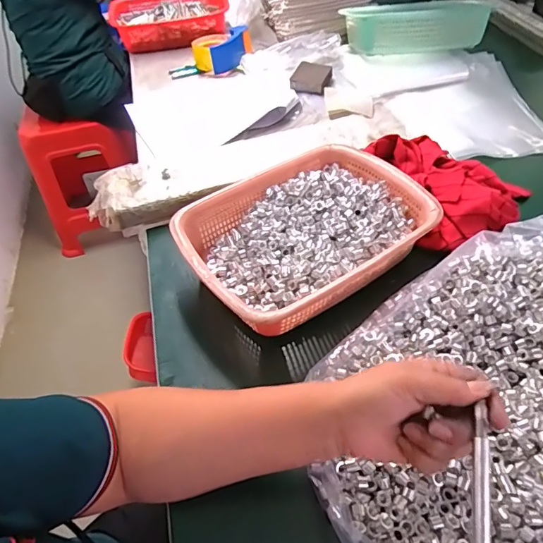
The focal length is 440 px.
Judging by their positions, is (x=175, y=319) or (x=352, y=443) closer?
(x=352, y=443)

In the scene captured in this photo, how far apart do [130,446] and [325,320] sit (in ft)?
0.82

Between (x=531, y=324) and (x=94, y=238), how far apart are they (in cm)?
151.3

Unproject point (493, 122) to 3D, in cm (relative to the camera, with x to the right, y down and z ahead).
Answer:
(39.5, -26.5, 77.5)

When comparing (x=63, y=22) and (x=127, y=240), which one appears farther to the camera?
(x=127, y=240)

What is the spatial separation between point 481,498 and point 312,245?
0.33 m

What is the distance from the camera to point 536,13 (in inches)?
37.92

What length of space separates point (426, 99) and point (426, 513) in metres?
0.73

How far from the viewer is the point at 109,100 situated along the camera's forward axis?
1.31m

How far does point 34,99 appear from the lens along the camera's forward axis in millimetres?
1325

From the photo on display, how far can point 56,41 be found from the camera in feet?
3.92

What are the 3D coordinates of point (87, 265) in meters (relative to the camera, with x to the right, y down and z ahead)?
(-0.691, -0.023, 1.642)

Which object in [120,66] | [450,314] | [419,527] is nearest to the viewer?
[419,527]

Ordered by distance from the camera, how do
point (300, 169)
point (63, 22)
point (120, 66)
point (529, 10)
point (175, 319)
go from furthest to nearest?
point (120, 66) > point (63, 22) > point (529, 10) > point (300, 169) > point (175, 319)

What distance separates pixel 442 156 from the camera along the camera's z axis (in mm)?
645

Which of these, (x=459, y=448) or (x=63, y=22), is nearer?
(x=459, y=448)

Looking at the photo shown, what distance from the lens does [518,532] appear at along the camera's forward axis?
340 millimetres

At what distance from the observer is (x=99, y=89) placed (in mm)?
1289

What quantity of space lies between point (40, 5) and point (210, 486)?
50.47 inches

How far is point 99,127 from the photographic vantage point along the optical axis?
4.460 feet

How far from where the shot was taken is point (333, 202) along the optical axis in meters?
0.58

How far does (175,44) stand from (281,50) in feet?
0.98

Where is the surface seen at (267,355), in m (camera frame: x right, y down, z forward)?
(-0.005, 0.098, 0.507)
